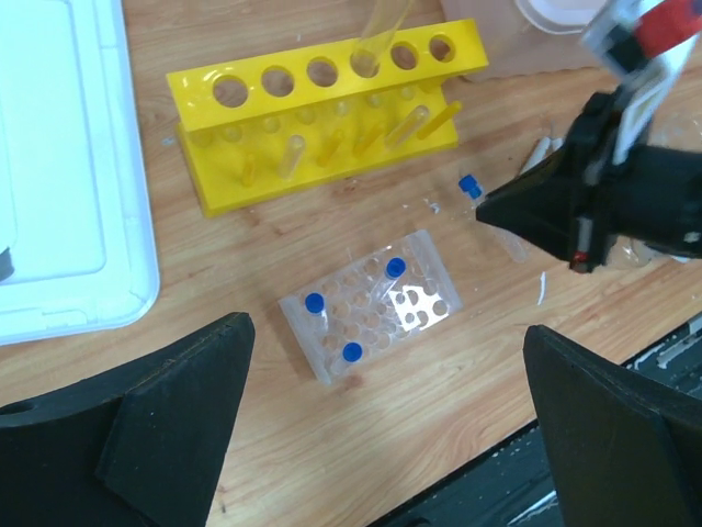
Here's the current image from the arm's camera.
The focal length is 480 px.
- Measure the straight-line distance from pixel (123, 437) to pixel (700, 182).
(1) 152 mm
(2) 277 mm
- 2
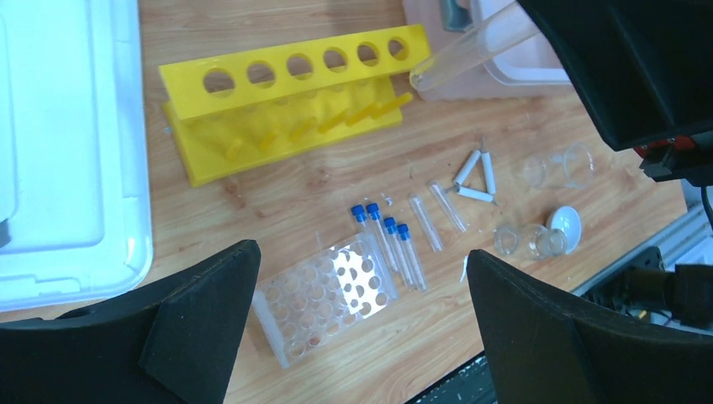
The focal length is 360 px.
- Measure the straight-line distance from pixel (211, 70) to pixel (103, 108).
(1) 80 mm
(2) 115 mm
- 2
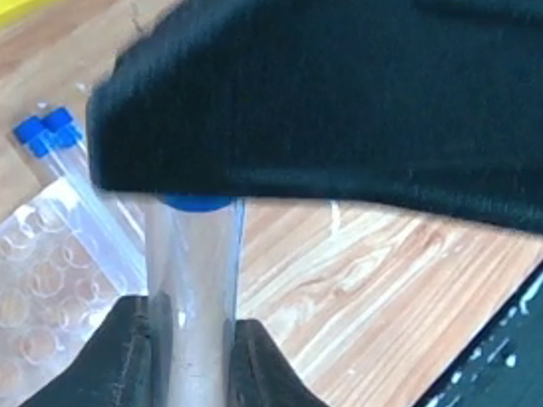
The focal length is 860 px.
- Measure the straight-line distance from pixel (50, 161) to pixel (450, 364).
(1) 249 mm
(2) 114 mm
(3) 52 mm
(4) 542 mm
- 1
